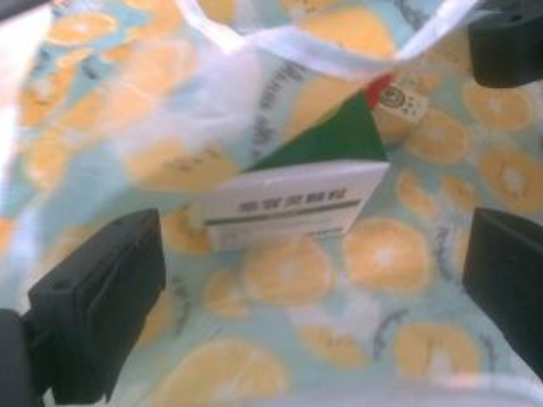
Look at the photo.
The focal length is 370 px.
1. Please verify whether the lens is less than 20in from the point at (450, 95).
Yes
2. Work out which of the green-and-white carton at (301, 190) and the point at (464, 350) is closer to the camera. Not visible? Then just say 'null'.
The green-and-white carton at (301, 190)
3. What is the depth value of the point at (419, 226)?
8.1in
